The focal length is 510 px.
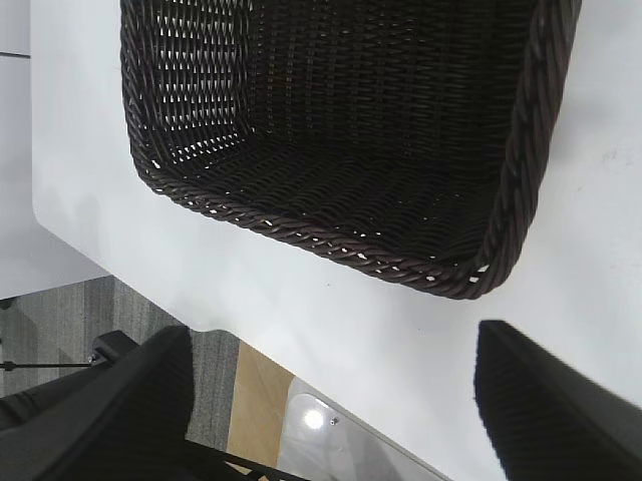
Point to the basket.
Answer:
(332, 247)

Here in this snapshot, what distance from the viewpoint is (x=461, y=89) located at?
1.080ft

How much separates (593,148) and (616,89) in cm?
3.4

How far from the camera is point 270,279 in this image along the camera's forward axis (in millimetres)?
449

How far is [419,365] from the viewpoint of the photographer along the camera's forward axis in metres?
0.370

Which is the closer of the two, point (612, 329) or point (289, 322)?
point (612, 329)

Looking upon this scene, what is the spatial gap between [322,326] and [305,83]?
0.194 m

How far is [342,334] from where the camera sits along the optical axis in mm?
408

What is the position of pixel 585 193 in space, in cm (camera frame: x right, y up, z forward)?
(15.2, 2.1, 30.2)

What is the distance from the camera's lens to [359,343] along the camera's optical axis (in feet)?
1.310

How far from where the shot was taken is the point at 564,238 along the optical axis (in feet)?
1.019

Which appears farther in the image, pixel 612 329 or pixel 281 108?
pixel 281 108

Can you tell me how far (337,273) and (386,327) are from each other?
0.189 feet

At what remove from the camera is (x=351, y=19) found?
0.374 metres

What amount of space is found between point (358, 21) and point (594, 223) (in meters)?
0.209

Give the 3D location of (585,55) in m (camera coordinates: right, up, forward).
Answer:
(0.148, 0.099, 0.294)

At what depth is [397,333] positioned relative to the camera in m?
0.379
